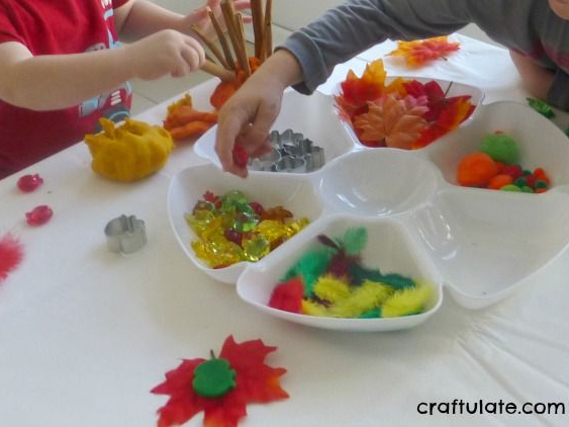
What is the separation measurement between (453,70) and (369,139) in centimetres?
22

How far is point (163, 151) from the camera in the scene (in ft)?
2.18

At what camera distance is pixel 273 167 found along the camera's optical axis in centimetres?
65

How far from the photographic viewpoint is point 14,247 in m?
0.59

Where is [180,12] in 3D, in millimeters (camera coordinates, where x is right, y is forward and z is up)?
(-305, 1808, 589)

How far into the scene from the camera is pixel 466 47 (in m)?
0.87

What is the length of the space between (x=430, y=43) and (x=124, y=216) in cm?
50

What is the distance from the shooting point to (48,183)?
2.22 feet

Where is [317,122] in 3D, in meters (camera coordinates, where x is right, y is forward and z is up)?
(0.04, 0.72, 0.11)

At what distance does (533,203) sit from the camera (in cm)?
55

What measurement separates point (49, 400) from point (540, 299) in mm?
382

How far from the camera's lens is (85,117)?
887 mm

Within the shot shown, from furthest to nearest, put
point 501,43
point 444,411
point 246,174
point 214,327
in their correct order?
point 501,43 > point 246,174 > point 214,327 > point 444,411

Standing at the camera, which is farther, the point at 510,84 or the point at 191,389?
the point at 510,84

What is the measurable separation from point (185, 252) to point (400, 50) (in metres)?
0.47

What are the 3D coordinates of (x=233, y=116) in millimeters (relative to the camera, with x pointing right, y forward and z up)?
(-47, 578, 91)

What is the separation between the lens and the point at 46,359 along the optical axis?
48cm

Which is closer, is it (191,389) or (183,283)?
(191,389)

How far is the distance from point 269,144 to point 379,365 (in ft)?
0.90

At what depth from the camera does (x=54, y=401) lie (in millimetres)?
443

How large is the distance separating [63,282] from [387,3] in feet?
1.48

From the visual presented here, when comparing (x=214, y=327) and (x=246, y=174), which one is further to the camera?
(x=246, y=174)

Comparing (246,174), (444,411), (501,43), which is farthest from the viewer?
(501,43)
